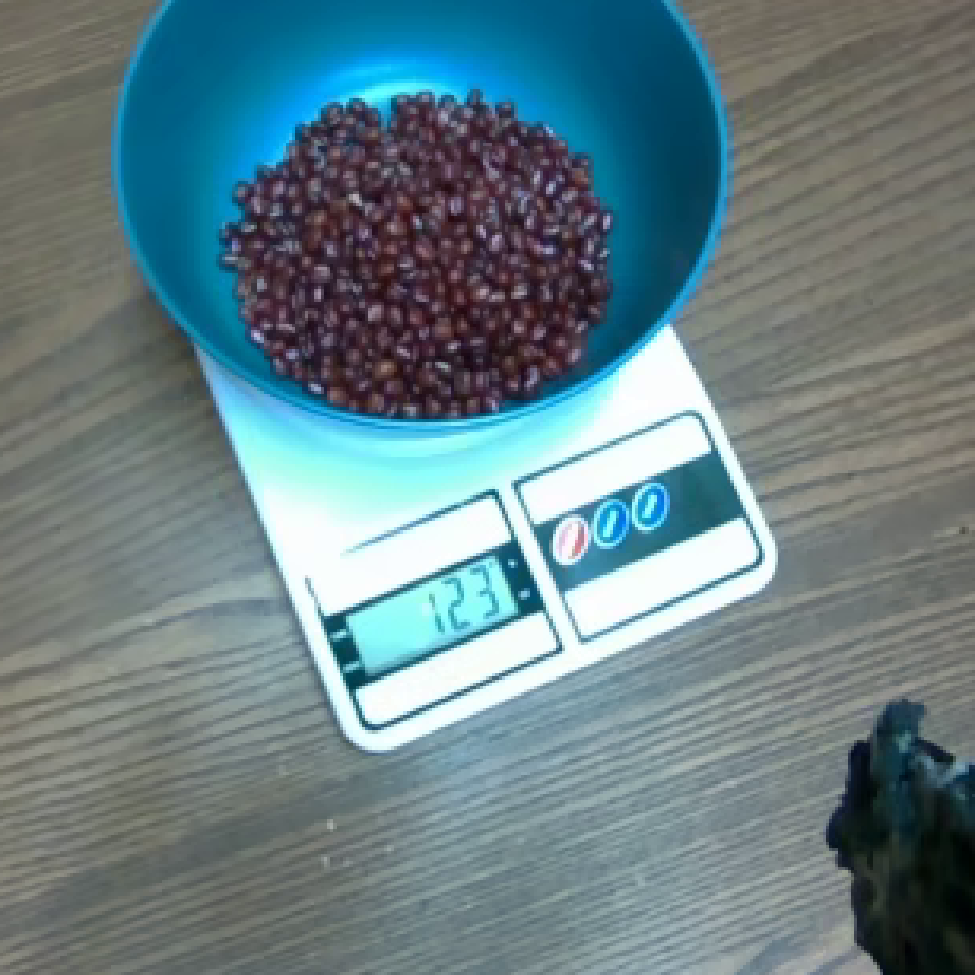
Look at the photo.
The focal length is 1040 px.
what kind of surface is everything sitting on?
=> it's all on a brownish wood-grain surface.
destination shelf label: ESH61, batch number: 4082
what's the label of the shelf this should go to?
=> it should go to the shelf labelled ESH61.
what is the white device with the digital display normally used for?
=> weighing things
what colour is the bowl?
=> the bowl is blue.
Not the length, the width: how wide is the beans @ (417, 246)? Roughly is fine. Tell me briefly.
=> roughly 5 in
